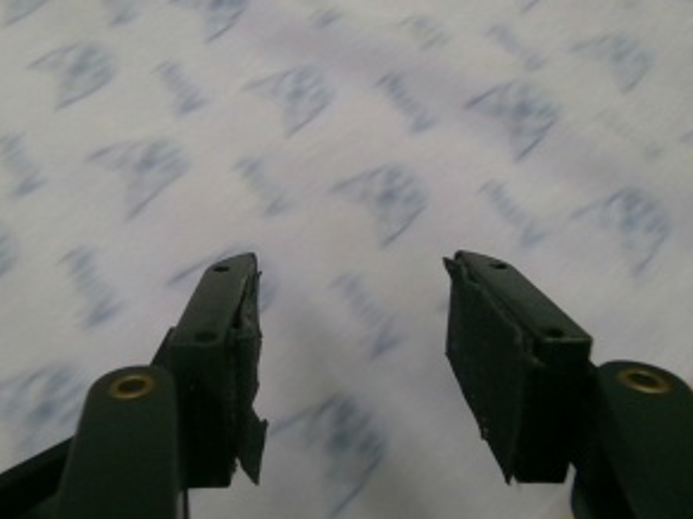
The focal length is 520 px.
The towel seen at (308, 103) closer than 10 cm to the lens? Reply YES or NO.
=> NO
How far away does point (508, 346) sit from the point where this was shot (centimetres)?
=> 8.1 cm
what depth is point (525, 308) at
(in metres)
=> 0.083 m
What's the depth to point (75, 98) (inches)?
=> 7.6 in
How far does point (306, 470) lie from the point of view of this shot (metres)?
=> 0.151 m
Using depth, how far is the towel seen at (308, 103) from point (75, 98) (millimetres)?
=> 91 mm
